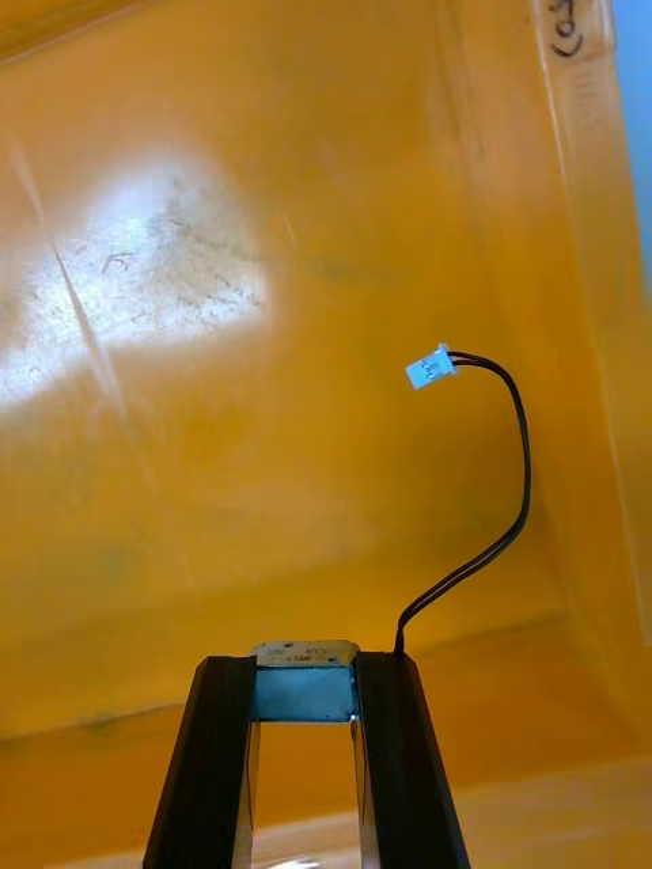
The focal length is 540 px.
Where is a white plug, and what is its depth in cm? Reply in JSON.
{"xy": [432, 367], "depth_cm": 20.2}
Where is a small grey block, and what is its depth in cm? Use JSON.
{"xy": [306, 693], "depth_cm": 9.9}
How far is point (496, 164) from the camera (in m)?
0.168
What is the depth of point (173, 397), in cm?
21.1
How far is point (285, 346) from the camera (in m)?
0.203
